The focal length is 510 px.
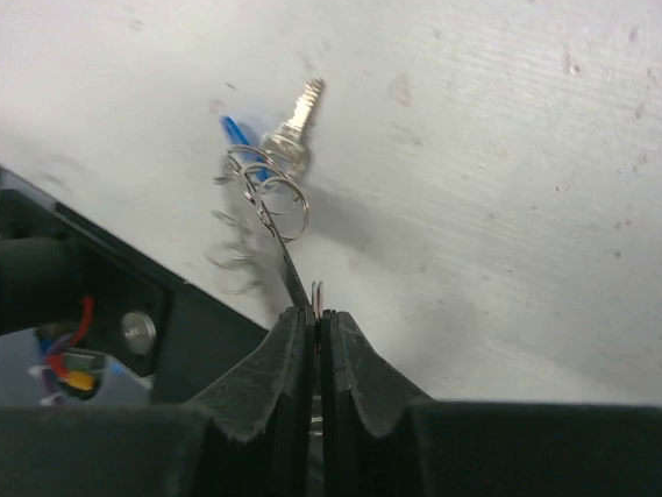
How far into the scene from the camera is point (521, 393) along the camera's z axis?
8.75 inches

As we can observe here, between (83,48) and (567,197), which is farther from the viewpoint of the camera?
(83,48)

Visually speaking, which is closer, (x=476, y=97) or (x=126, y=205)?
(x=476, y=97)

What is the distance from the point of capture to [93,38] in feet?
1.105

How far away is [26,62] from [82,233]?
143 millimetres

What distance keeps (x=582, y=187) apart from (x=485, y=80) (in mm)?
60

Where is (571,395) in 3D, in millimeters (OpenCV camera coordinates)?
(102, 62, 212)

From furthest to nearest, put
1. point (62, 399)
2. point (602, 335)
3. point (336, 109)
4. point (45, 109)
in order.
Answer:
point (62, 399), point (45, 109), point (336, 109), point (602, 335)

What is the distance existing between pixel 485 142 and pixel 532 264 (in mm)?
56

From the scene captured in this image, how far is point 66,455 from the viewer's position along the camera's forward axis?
3.2 centimetres

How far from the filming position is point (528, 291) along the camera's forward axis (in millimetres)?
216

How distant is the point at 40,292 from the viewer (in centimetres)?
32.5

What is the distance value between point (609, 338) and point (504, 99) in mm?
106

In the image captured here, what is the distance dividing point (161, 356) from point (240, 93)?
0.180 meters

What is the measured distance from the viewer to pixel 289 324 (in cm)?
12.4

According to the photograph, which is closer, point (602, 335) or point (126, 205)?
point (602, 335)

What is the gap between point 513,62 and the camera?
20.9 centimetres

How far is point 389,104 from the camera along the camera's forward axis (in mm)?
238

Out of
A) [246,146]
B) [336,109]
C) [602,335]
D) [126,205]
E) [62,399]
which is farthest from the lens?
[62,399]

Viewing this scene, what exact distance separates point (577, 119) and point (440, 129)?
0.056 metres

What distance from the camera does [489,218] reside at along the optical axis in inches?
8.70

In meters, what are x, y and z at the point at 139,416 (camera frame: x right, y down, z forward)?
(-0.013, 0.011, 0.034)

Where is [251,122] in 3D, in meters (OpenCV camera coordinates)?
(-0.044, -0.069, 0.279)
